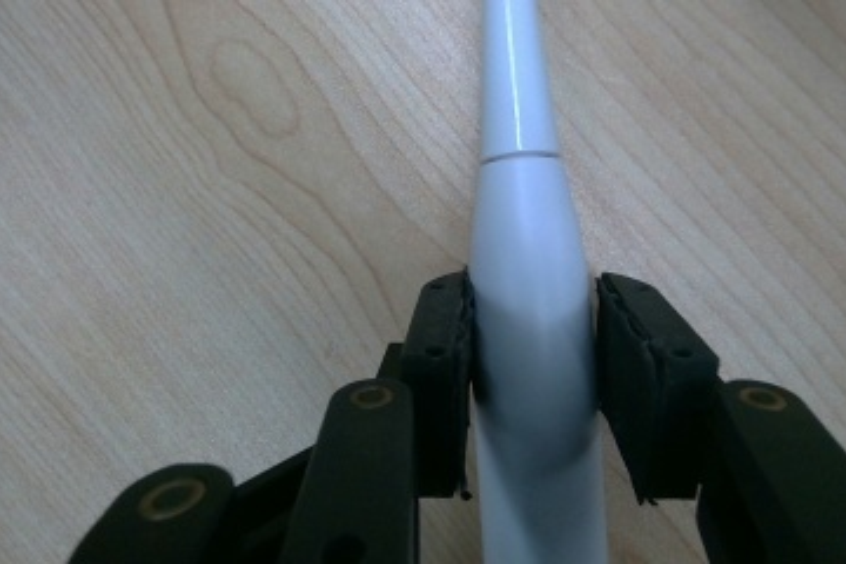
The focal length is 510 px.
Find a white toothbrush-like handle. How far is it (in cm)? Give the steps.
Position in the image: (527, 316)
Edge pixels: (472, 286), (587, 279)
Size in pixels = √((587 − 472)² + (286 − 279)²) = 115 px
True size ≈ 2.0 cm
Distance from the camera = focal length × true size ÷ size in pixels = 510 × 2.0 ÷ 115 = 8.9 cm
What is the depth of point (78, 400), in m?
0.11
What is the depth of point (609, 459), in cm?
11.1
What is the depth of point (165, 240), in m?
0.11
